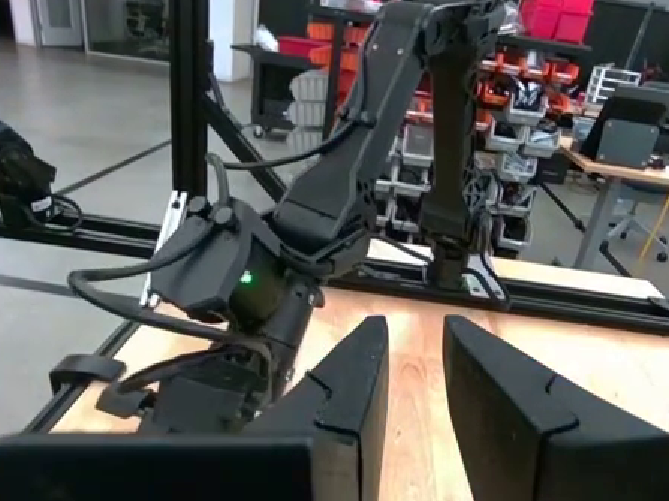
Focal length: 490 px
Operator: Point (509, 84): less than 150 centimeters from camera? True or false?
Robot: false
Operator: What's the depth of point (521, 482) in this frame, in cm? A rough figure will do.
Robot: 6 centimeters
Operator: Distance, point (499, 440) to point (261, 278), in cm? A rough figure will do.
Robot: 25 centimeters
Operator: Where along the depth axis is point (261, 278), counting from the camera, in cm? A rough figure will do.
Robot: 31 centimeters
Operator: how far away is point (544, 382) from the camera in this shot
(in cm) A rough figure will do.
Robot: 7 centimeters
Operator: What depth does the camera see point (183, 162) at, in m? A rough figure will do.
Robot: 0.62 meters
